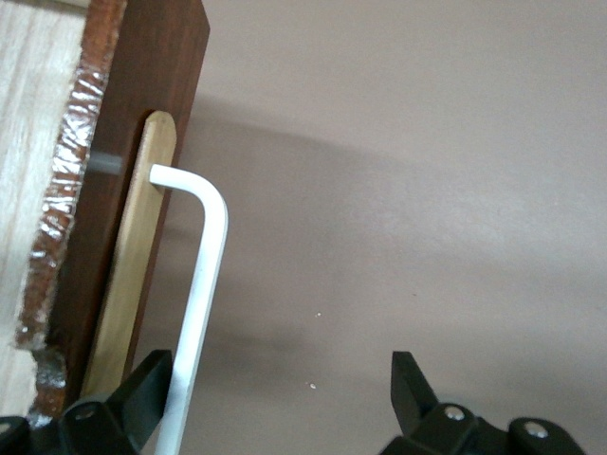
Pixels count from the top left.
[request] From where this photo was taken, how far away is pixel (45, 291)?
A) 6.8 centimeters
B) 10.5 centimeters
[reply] B)
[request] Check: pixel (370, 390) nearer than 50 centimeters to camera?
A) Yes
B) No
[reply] A)
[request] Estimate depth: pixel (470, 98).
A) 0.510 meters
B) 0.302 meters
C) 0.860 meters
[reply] B)
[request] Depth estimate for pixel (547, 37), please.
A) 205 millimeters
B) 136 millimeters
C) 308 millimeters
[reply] C)
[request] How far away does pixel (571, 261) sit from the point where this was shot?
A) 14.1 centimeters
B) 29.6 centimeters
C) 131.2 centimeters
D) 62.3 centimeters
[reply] B)
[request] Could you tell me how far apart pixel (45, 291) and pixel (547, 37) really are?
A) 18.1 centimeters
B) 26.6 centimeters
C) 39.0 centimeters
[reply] C)
